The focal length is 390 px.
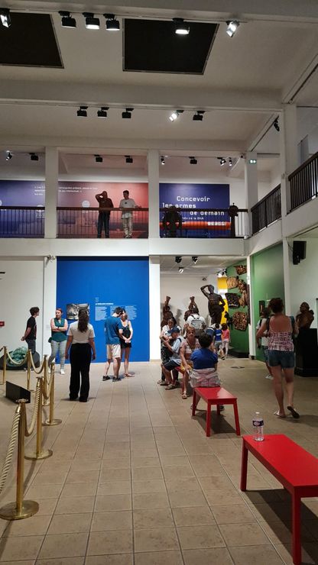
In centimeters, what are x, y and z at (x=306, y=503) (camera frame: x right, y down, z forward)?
(122, 182, 320)

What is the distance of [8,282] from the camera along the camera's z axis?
1268 cm

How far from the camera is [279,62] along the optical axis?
9172 mm

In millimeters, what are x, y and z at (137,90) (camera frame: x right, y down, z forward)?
(-547, -5001, 10094)

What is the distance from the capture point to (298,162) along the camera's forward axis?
10367 mm

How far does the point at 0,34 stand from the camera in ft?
26.6

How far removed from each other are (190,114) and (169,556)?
1143 cm

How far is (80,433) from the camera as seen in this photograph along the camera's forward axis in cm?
519

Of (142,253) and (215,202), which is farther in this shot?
(215,202)

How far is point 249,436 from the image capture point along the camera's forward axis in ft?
11.7

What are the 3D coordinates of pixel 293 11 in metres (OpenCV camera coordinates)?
(2.35, -4.71, 6.75)

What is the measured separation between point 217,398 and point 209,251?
8298 mm

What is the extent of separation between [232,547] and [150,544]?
0.55 m

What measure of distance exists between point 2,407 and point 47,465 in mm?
2943

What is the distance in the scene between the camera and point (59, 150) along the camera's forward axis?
1336 centimetres

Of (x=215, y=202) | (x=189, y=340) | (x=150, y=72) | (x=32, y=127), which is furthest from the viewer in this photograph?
(x=215, y=202)

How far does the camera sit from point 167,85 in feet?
33.3

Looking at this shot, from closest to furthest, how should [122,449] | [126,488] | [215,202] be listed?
[126,488]
[122,449]
[215,202]

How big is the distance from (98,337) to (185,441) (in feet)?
26.1

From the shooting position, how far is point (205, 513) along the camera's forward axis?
3047 millimetres

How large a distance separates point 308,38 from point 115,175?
29.1ft

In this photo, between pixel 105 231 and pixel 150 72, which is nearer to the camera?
pixel 150 72

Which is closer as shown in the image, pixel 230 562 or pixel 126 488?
pixel 230 562
